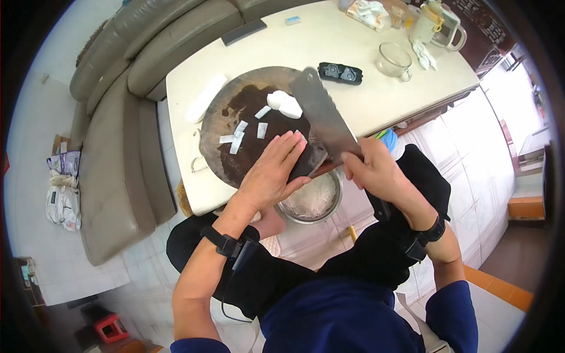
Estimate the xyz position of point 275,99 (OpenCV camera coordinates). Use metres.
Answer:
(-0.012, -0.178, 0.343)

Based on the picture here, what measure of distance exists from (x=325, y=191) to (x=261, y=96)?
1.699 ft

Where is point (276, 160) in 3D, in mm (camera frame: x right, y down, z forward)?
(-9, -47, 324)

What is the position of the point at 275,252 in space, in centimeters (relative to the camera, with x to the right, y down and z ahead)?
(-2.9, 32.1, 83.6)

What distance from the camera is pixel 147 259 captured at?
1097 mm

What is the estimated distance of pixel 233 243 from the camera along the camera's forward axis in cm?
30.4

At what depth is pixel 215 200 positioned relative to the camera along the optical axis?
0.423m

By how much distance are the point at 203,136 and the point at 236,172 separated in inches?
5.19

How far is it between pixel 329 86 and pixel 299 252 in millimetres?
717

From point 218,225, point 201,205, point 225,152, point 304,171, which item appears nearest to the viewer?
point 218,225

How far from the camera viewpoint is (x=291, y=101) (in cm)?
33.6

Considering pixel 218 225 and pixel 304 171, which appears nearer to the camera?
pixel 218 225

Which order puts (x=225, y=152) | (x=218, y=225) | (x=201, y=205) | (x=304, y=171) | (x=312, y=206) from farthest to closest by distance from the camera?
1. (x=312, y=206)
2. (x=201, y=205)
3. (x=225, y=152)
4. (x=304, y=171)
5. (x=218, y=225)

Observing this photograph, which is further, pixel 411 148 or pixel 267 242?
pixel 267 242

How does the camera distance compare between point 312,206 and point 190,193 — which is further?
point 312,206

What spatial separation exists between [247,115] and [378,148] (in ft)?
0.958

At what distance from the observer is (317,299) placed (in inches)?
12.40

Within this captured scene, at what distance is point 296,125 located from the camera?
0.359 metres

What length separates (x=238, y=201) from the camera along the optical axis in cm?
32.1

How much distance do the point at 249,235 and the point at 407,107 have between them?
0.588 meters

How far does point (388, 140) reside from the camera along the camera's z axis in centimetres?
65.2

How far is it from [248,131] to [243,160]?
0.065m

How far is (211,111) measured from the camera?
0.402 m
